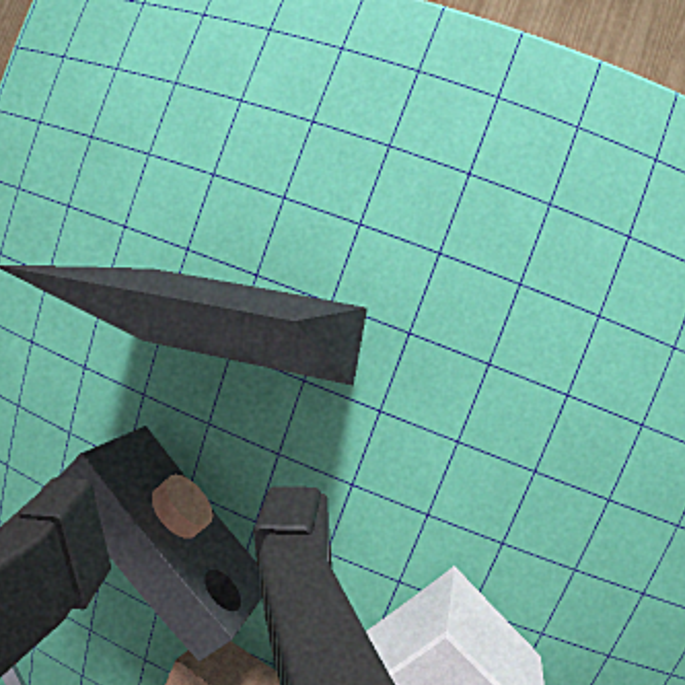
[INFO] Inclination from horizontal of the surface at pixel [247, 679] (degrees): 90
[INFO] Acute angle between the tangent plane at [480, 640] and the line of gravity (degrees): 0
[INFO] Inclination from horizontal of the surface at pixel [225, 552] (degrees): 90
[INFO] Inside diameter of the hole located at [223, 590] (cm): 1.9
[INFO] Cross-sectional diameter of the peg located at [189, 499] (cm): 2.5
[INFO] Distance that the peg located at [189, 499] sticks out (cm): 0.9
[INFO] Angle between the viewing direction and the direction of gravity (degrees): 13
